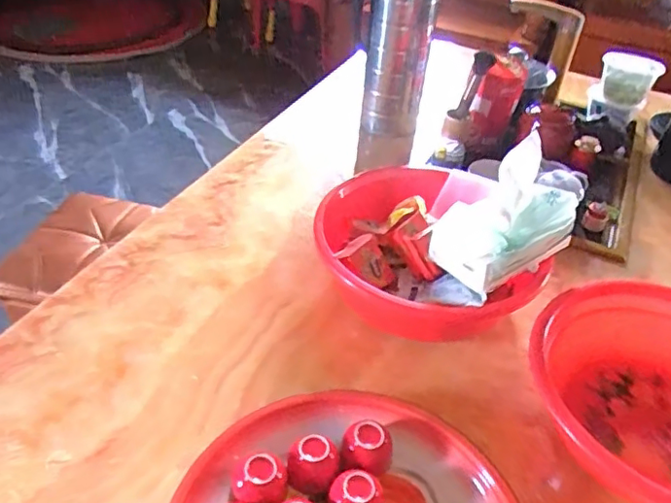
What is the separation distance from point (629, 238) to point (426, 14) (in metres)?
0.521

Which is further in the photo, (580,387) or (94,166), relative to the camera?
(94,166)

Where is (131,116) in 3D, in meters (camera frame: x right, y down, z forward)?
(-0.909, -0.605, 2.619)

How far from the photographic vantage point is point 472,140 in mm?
1118

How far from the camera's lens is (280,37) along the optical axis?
8.747ft

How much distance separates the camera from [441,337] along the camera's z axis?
0.744 metres

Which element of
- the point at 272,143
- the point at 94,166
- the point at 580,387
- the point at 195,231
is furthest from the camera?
the point at 94,166

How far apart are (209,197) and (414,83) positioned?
1.507 ft

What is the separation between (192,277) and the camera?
834 mm

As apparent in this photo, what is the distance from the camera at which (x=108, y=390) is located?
0.677 meters

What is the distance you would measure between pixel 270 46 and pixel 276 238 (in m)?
2.002

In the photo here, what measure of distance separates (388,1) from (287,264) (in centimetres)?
54.3

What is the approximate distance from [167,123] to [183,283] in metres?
1.548

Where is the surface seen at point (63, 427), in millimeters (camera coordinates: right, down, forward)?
(-298, 193, 643)

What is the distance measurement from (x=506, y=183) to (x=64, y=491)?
0.582 meters

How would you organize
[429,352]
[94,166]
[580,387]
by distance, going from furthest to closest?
1. [94,166]
2. [429,352]
3. [580,387]

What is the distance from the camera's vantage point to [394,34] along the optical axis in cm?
109.7

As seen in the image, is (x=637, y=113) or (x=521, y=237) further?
(x=637, y=113)

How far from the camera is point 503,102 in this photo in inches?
42.85

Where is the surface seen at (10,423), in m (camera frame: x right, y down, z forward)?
(-0.358, 0.190, 0.645)

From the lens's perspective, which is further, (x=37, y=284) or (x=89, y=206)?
(x=89, y=206)

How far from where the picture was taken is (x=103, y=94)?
2.603 meters

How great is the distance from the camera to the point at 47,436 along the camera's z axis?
24.90 inches
